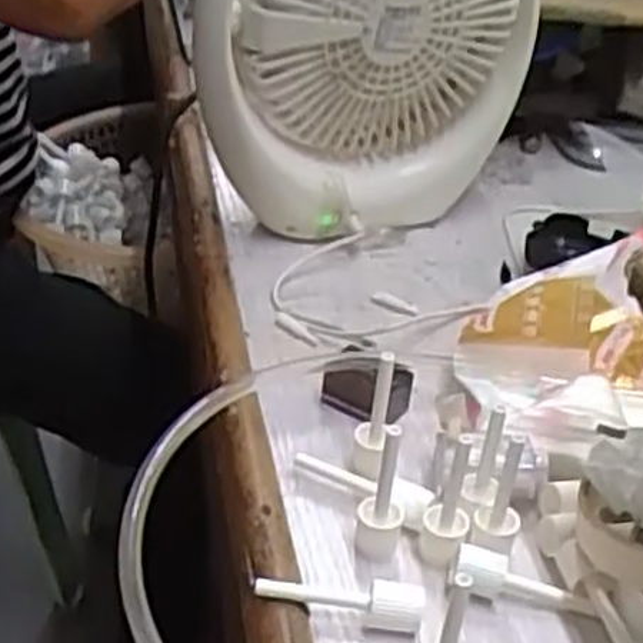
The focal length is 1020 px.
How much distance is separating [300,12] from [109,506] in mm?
990

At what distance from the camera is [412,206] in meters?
0.64

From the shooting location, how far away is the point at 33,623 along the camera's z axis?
4.120ft

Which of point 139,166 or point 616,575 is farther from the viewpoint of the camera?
point 139,166

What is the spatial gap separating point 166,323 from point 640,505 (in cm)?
60.8

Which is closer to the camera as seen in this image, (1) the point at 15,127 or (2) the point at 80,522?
(1) the point at 15,127

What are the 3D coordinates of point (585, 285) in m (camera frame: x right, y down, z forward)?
(0.129, -0.018, 0.497)

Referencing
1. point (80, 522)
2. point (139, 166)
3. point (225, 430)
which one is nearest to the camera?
point (225, 430)

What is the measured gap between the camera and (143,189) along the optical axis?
3.577ft

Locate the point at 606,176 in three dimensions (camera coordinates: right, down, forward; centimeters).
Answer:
(20.7, -10.5, 74.6)

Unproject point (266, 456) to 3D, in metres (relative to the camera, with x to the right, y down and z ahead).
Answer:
(-0.024, 0.060, 0.447)

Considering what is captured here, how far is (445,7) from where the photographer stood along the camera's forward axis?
585 mm

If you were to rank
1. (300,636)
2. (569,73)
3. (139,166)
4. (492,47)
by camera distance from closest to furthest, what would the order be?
(300,636), (492,47), (569,73), (139,166)

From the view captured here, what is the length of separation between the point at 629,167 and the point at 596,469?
0.39m

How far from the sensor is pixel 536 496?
44.7cm

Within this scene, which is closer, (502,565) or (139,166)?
(502,565)

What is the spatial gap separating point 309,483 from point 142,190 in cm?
69.6

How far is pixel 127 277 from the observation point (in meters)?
0.95

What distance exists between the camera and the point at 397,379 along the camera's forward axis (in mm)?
494

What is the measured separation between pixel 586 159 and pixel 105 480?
879 millimetres

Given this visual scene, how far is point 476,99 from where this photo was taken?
2.059 ft

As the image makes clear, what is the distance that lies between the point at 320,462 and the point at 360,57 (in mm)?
243

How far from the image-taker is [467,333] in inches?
19.93
